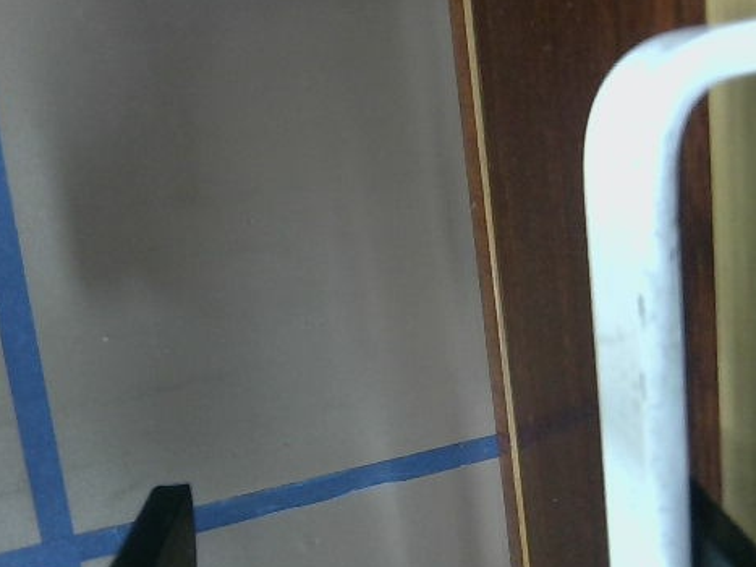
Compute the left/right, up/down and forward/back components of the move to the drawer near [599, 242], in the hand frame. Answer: right by 1.0 inches, up by 2.3 inches, back by 1.3 inches
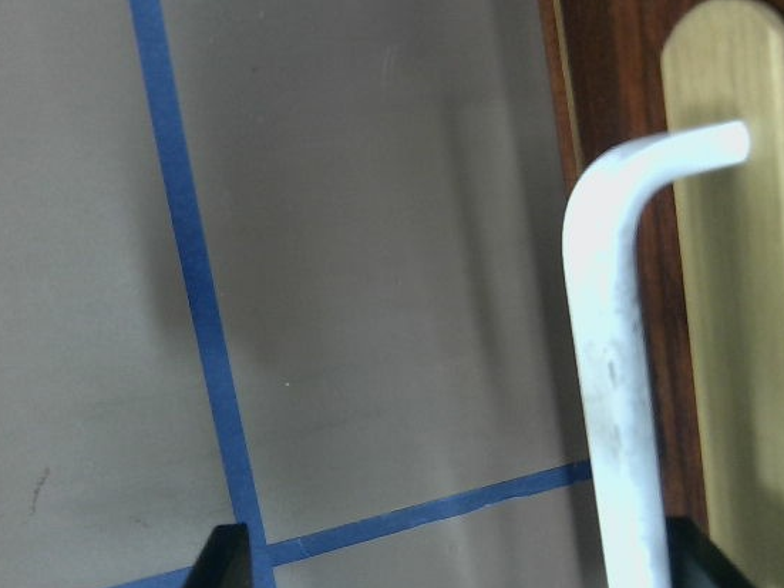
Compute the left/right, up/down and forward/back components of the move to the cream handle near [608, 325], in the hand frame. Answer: right by 1.2 inches, up by 2.2 inches, back by 0.8 inches
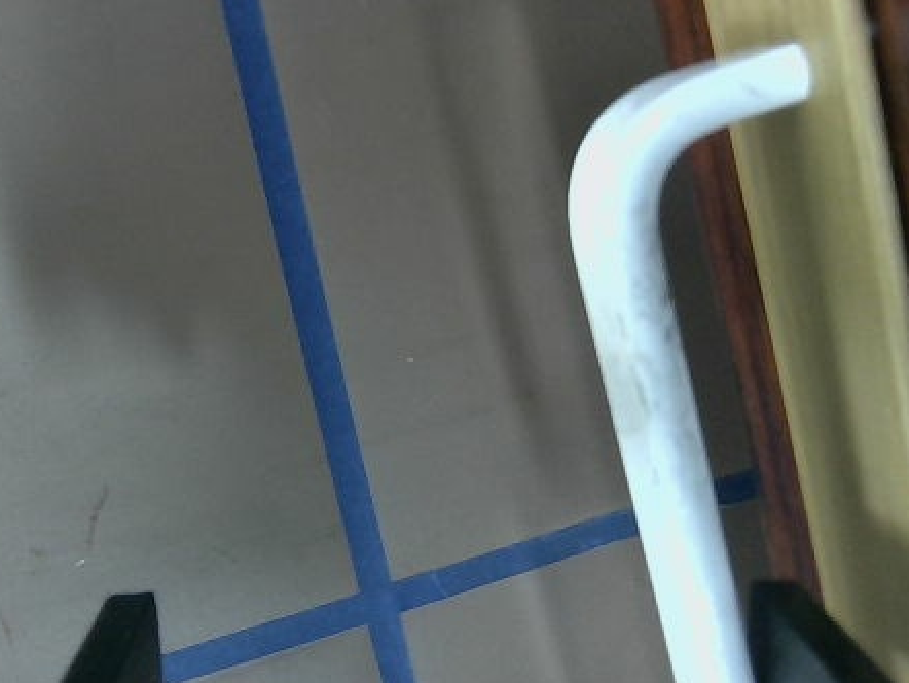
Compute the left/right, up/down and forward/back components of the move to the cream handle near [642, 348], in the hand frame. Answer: right by 1.2 inches, up by 1.8 inches, back by 0.2 inches
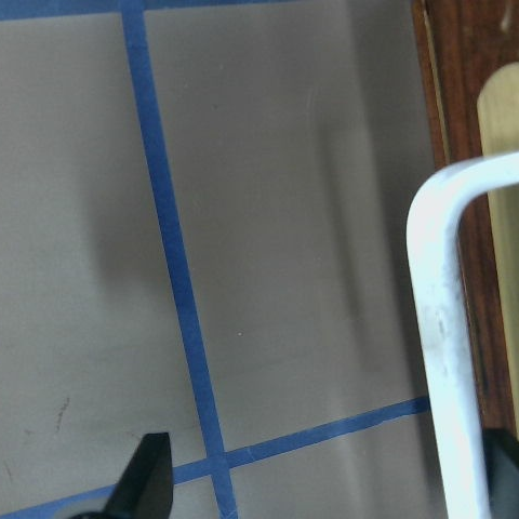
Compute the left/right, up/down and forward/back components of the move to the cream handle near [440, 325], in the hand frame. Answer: right by 1.3 inches, up by 1.6 inches, back by 0.5 inches
